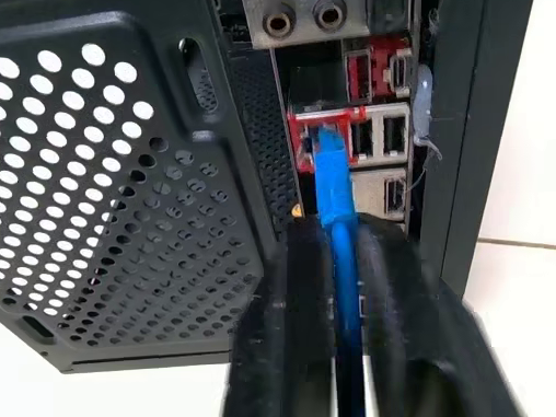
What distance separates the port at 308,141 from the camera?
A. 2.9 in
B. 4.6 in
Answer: B
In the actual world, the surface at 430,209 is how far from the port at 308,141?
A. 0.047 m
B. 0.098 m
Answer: A
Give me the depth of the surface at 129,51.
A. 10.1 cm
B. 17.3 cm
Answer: A
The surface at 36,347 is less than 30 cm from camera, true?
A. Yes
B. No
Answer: A
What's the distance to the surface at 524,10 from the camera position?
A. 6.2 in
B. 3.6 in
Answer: B
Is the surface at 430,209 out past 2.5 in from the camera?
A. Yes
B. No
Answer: A
